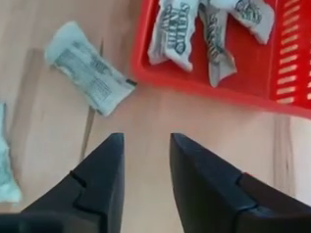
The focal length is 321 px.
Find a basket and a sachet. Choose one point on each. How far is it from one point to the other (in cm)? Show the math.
Basket: at (303, 38), depth ≈ 19.5 cm
Sachet: at (89, 67), depth ≈ 19.0 cm
Difference in the image plane ≈ 13.2 cm
Depth difference = 19.5 - 19.0 = 0.5 cm
Distance = sqrt(difference in the image plane^2 + depth difference^2) = sqrt(13.2^2 + 0.5^2) = 13.2 cm
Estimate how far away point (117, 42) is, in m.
0.205
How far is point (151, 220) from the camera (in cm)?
18.5
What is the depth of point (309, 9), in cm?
19.6
